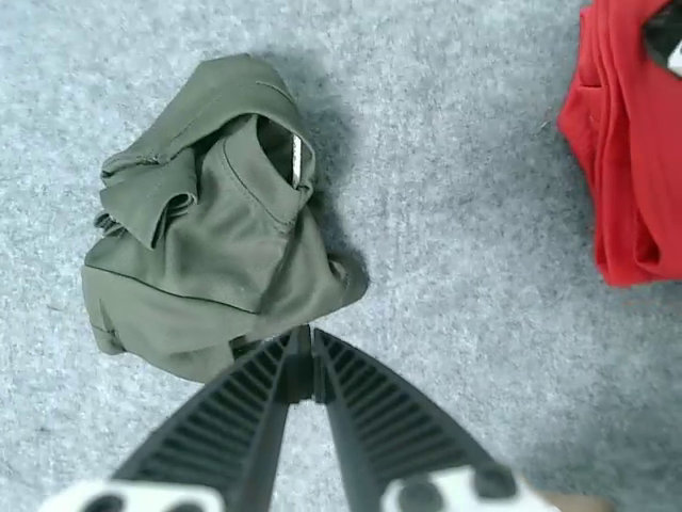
Pixel x=411, y=242 — depth? Tell me briefly.
Somewhere near 26.3 cm.
What's the depth to pixel x=98, y=331? Tell me briefly.
Around 28.9 cm.
Does the camera see the red shirt at x=630, y=139 at a greater distance than pixel x=201, y=99?
no
What depth does the camera see the crumpled olive green shirt at x=203, y=246 at? Tell me briefly.
Roughly 23.6 cm.
What's the camera's distance to pixel x=307, y=418? Tell me briefly.
Estimated at 27.8 cm.
What's the range from the camera to pixel x=354, y=419? Tell me briefly.
Looks like 9.5 cm.
